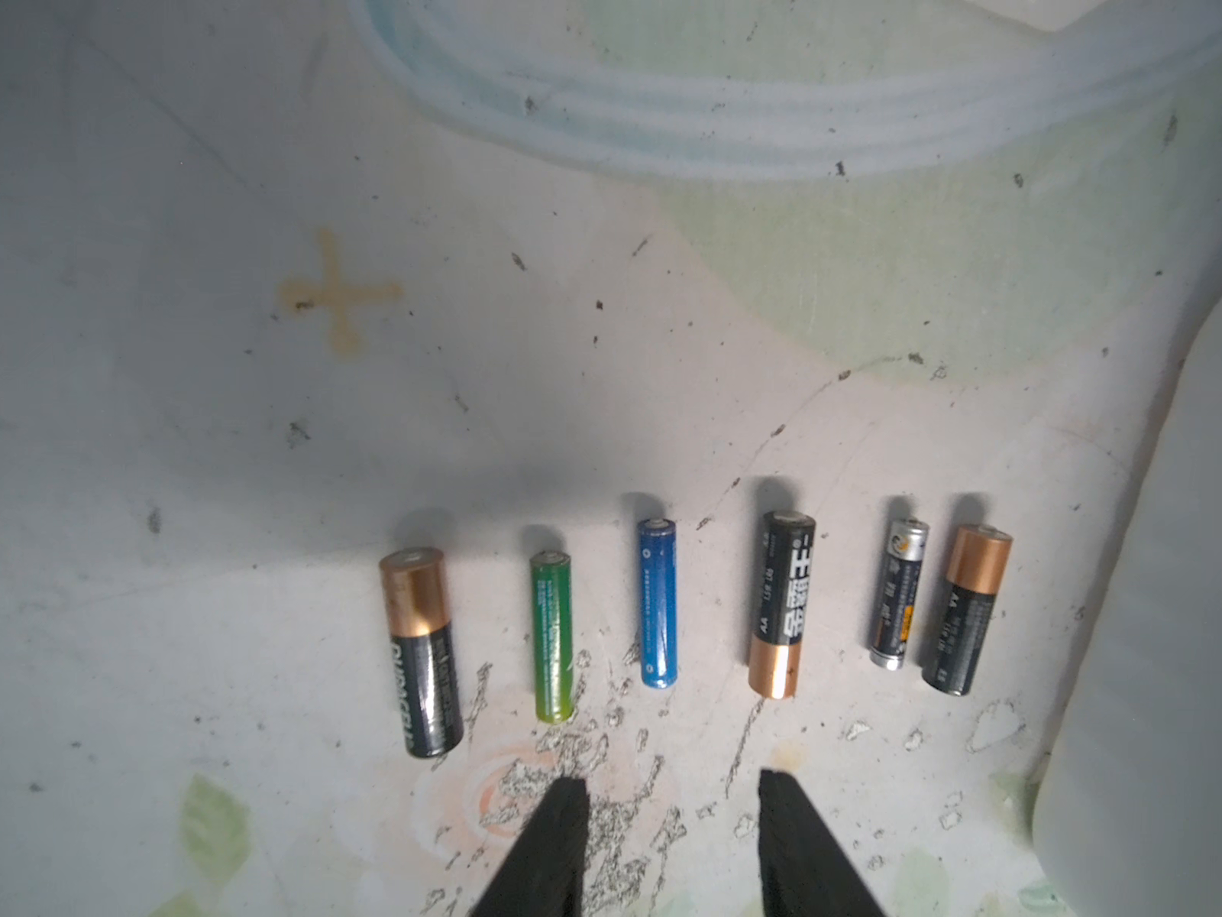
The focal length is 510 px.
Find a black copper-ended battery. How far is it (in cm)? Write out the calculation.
Position in the image: (425, 673)
Endpoints: (410, 549), (434, 755)
Apparent span = √((434 − 410)² + (755 − 549)²) = 207 px
Real span ≈ 4.9 cm
Distance from the camera = focal length × real span / apparent span = 510 × 4.9 / 207 = 12.1 cm
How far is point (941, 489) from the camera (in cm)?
15.3
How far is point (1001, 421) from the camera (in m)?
0.151
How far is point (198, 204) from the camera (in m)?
0.104
